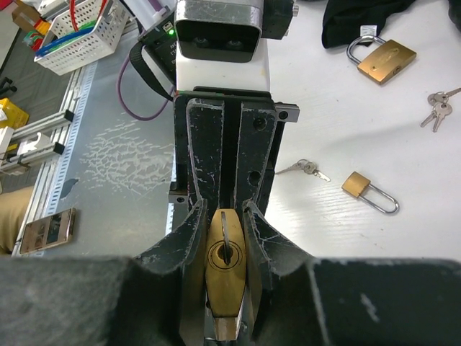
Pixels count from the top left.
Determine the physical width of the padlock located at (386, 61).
6.7 centimetres
